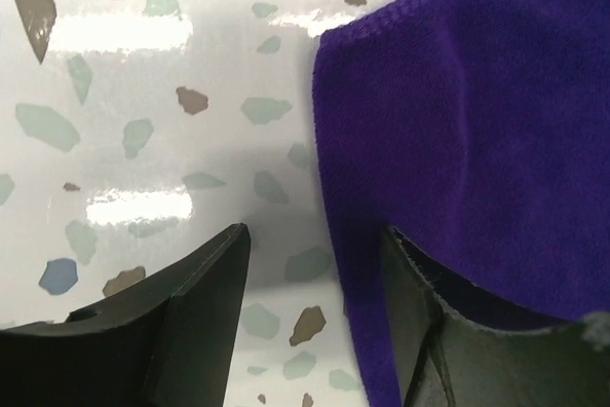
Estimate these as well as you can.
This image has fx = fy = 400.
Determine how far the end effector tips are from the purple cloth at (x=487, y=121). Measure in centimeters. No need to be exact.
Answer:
8
